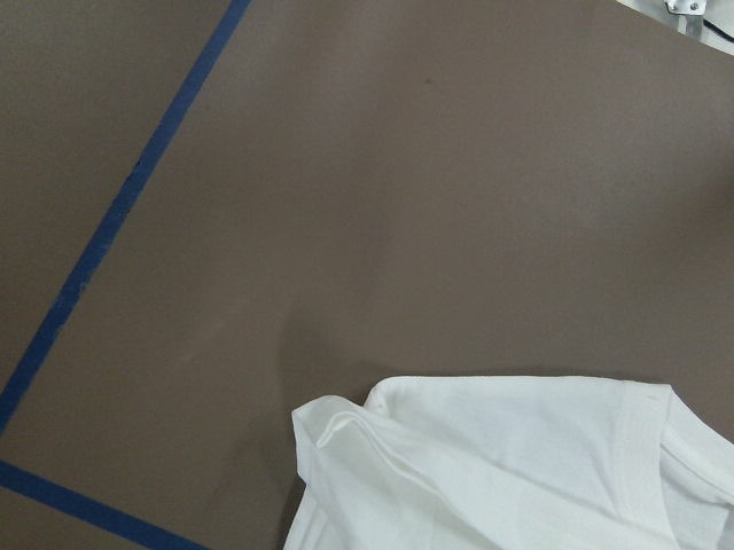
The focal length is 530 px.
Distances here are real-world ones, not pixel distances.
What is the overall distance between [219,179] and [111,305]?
0.085 metres

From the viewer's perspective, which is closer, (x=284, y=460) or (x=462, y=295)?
(x=284, y=460)

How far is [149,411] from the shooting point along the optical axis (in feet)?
0.847

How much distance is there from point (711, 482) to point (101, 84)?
0.398 metres

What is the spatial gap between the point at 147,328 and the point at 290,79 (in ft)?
0.522

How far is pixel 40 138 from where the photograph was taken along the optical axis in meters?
0.279

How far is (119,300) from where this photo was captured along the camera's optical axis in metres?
0.267

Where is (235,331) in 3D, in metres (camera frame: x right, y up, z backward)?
(-0.067, -0.027, -0.272)

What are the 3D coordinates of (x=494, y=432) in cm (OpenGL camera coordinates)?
(6.6, -8.0, -27.7)

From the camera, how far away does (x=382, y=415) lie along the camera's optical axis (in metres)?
0.270

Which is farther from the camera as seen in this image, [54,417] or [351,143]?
[351,143]

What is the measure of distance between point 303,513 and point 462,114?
236 millimetres

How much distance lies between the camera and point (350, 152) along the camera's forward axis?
0.302 meters

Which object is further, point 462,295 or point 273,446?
point 462,295

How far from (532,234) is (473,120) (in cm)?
7.6

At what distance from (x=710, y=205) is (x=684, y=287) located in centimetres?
5.8

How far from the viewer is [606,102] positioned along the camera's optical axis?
1.090ft

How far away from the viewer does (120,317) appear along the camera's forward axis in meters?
0.265

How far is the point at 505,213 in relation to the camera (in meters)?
0.307

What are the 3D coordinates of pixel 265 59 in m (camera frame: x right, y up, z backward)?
(-0.059, 0.126, -0.307)

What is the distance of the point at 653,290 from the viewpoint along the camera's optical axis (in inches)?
12.16
